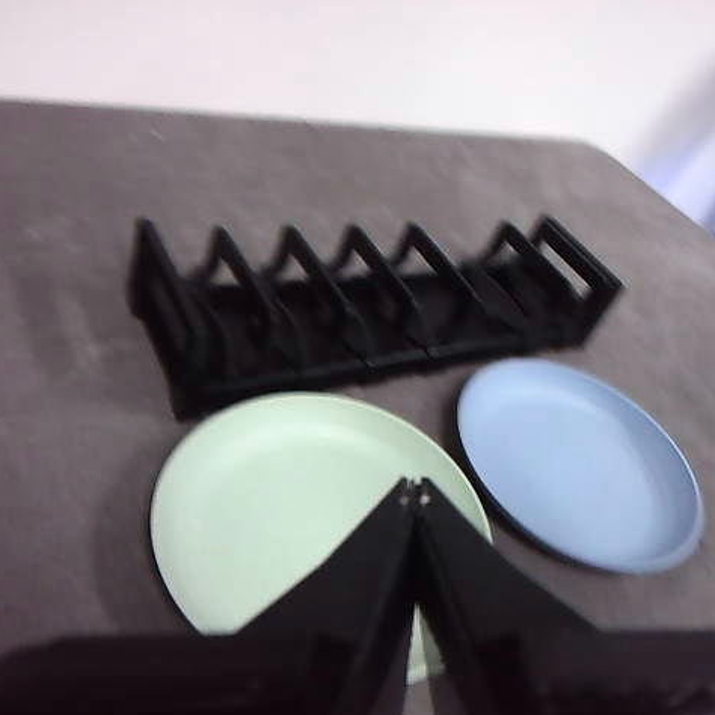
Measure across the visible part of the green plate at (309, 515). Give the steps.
Real size ≈ 19.3 cm
Edges: (152, 547), (438, 445)
Apparent size = sqrt((438 - 152)^2 + (547 - 445)^2) = 304 px
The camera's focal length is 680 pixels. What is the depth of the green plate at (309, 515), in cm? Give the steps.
Depth = focal length * real size / apparent size = 680 * 19.3 / 304 = 43.2 cm
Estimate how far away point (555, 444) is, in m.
0.550
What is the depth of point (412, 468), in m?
0.466
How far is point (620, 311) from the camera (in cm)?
75.2
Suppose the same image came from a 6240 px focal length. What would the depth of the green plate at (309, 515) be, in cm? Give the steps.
Depth = focal length * real size / apparent size = 6240 * 19.3 / 304 = 396.2 cm
